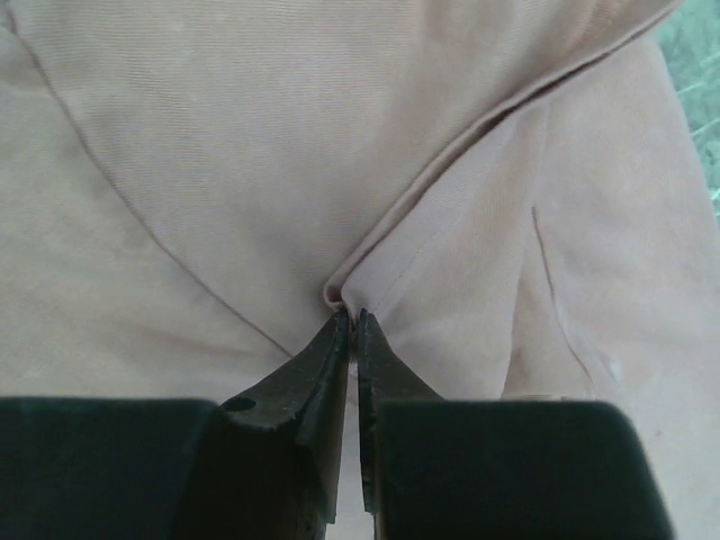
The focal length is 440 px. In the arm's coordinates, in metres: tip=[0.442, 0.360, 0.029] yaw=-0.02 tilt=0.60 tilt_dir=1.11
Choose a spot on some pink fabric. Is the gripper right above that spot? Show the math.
Pink fabric: at (350, 305)
Spot straight below the gripper: (348, 313)
Offset right in the image ≈ 0.000 m
Offset up in the image ≈ 0.006 m
Image right, in the arm's axes = (cos(yaw), sin(yaw)) = (cos(-0.02), sin(-0.02)) = (1.000, -0.020)
Image up, in the arm's axes = (-sin(yaw), cos(yaw)) = (0.020, 1.000)
Move = offset right · image right + offset up · image up = 0.000 · (1.000, -0.020) + 0.006 · (0.020, 1.000) = (0.000, 0.006) m
New position = tip + move = (0.442, 0.360) + (0.000, 0.006) = (0.442, 0.366) m
Distance to move = √(0.000² + 0.006²) = 0.006 m
Lined up (within 0.02 m)? 0.006 < 0.02, so yes
